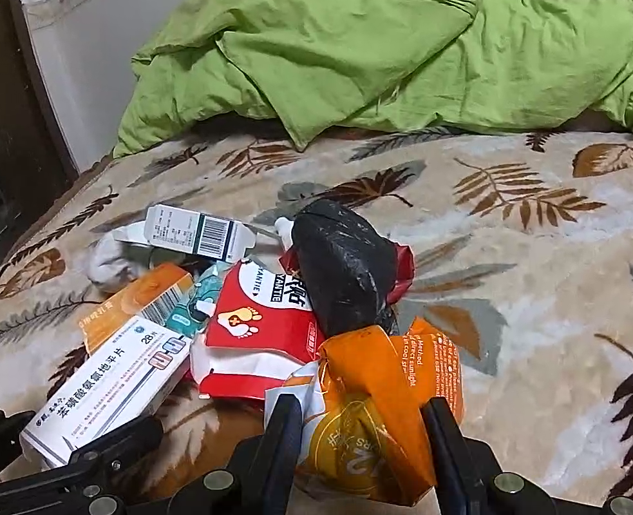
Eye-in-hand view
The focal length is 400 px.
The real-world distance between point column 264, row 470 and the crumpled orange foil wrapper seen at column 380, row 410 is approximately 3.6 centimetres.
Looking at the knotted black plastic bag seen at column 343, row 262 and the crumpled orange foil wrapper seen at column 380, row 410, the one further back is the knotted black plastic bag.
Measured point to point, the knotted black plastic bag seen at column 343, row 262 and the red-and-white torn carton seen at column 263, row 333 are 5.8 centimetres apart.
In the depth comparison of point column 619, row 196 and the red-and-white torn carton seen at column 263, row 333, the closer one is the red-and-white torn carton seen at column 263, row 333.
